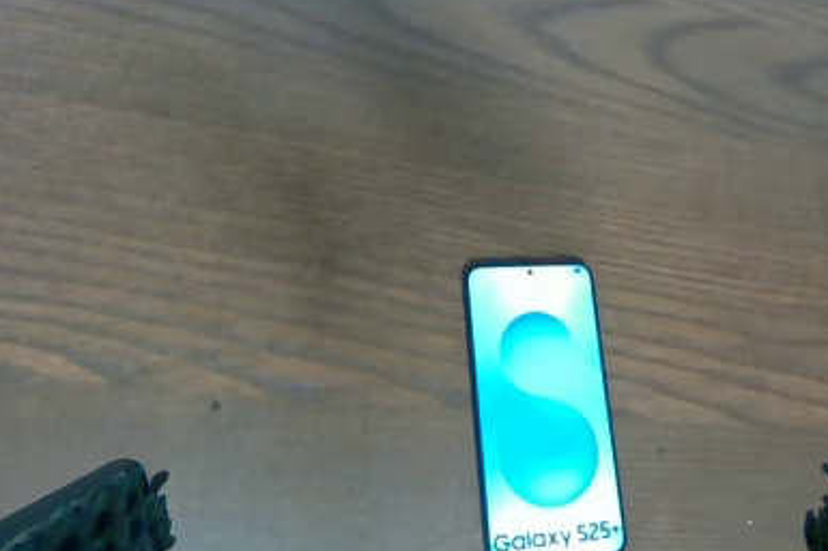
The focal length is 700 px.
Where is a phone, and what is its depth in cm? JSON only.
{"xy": [538, 382], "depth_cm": 37.4}
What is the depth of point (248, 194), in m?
0.369
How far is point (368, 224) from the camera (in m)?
0.382
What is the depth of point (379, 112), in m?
0.403
